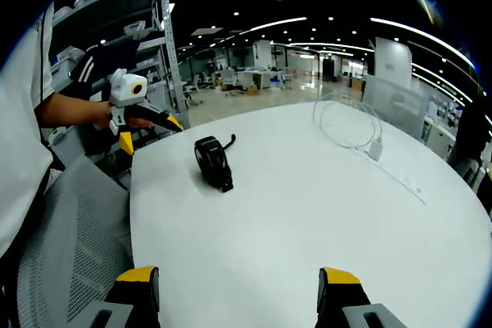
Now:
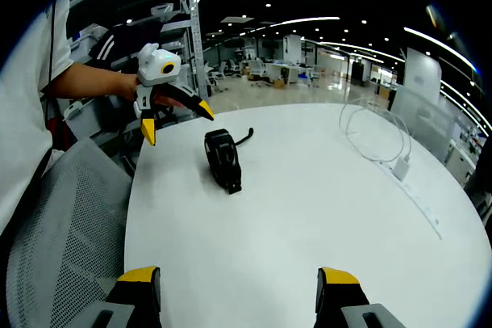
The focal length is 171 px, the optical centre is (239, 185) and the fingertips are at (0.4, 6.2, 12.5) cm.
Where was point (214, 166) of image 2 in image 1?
[205, 169]
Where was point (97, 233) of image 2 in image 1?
[103, 245]
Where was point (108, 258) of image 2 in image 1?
[116, 269]
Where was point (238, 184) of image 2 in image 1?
[230, 183]
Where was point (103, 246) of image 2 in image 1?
[109, 258]
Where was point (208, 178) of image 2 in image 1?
[201, 180]
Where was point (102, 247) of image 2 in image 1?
[108, 258]
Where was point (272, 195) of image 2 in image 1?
[260, 190]
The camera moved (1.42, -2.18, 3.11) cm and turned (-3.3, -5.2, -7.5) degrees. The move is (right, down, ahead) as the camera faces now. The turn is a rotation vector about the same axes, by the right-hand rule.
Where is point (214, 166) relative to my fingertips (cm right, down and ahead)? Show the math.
Same point in image 1: (205, 169)
Lens distortion: small
With the camera's turn undone = (205, 169) rotated by (3.3, 5.2, 7.5) degrees = (224, 156)
Parallax in x = 224 - 214 = 10 px
Pixels from centre = 224 - 239 = -15 px
Depth = (focal length * move right - pixels from centre * move ahead) / parallax = (171 * 1.42 - (-15) * 3.11) / 10 = (242.82 - (-46.65)) / 10 = 289.47 / 10 = 28.9 cm
Right of the camera ~ -4.4 cm
Down from the camera ~ -3.3 cm
From the fingertips = (right, down, depth) - fingertips = (-4.4, -3.3, 28.9) - (0.4, 6.2, 12.5) = (-4.8, -9.5, 16.4) cm
Between the fingers? no
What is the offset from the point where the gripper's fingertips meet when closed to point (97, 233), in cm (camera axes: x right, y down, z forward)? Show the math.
Same point in image 1: (103, 245)
Lens distortion: too large to triangulate
Depth by eye ~ 20.1 cm
Right of the camera ~ -23.3 cm
Down from the camera ~ 8.0 cm
From the fingertips = (right, down, depth) - fingertips = (-23.3, 8.0, 20.1) - (0.4, 6.2, 12.5) = (-23.7, 1.8, 7.6) cm
Between the fingers? no
